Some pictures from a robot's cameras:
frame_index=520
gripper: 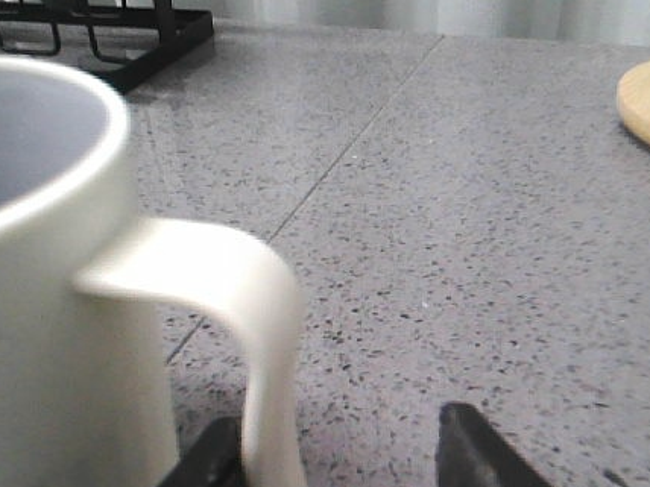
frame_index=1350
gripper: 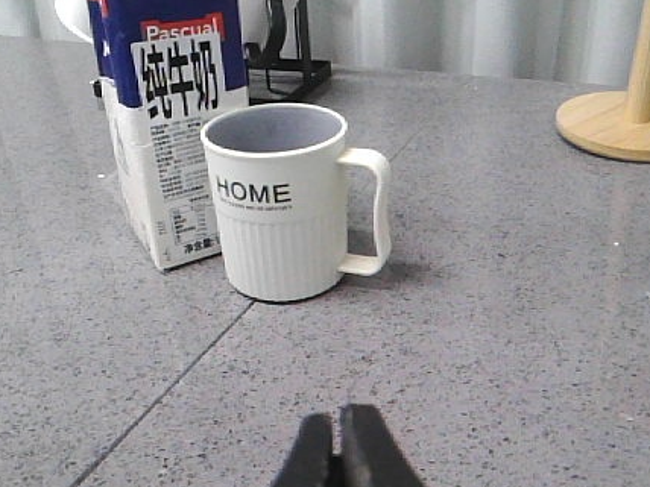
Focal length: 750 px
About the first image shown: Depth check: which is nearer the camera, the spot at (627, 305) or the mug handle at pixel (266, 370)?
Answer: the mug handle at pixel (266, 370)
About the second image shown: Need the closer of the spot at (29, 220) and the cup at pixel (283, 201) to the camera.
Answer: the cup at pixel (283, 201)
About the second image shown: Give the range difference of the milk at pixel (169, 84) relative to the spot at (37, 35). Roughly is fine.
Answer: -26 inches
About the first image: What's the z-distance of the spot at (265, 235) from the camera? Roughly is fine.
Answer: 11 inches
